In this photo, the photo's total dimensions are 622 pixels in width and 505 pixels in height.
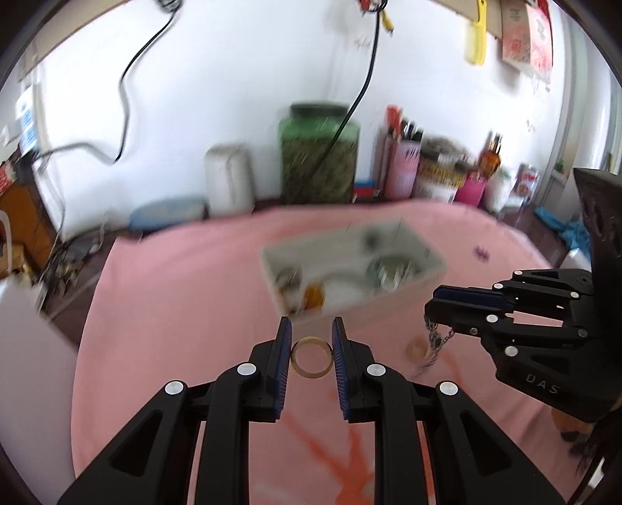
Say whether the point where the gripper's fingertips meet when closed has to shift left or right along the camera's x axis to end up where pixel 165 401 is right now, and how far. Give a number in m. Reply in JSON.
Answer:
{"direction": "left", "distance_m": 0.047}

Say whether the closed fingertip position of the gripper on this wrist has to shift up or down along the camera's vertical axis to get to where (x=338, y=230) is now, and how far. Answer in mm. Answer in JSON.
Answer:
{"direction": "up", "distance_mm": 73}

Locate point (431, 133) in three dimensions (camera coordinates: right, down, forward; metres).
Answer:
(0.245, -0.269, 0.392)

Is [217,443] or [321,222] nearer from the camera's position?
[217,443]

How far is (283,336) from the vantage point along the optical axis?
0.103 m

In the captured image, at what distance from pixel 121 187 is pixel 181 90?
0.208m

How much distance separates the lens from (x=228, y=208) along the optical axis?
34.0cm

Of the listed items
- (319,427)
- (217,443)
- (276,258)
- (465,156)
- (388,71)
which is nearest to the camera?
(217,443)

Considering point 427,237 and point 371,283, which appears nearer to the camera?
point 371,283

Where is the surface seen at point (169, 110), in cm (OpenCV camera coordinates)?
(-22.3, -24.1, 26.6)

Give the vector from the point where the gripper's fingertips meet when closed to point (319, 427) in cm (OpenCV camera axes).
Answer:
(0.6, 9.4, 2.6)

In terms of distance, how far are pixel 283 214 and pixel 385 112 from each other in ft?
0.893

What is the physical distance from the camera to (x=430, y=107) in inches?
13.86

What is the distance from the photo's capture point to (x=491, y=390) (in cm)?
16.3

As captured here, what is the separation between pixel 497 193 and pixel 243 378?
0.596m

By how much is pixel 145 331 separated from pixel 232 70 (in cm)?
37.1

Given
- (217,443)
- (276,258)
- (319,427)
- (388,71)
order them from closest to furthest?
(217,443) → (319,427) → (276,258) → (388,71)

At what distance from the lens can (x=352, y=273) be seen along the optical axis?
277 millimetres

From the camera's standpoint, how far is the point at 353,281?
0.884 feet

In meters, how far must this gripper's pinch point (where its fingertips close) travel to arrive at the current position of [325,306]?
0.115

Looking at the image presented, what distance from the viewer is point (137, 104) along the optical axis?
236 mm

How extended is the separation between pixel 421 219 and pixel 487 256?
13.2cm

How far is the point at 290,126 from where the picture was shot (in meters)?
0.294

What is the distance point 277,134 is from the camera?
13.70 inches

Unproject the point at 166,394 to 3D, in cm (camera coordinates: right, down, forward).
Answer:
(-4.9, 4.4, 6.0)

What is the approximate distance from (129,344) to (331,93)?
1.467ft

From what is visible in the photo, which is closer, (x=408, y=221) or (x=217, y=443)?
(x=217, y=443)
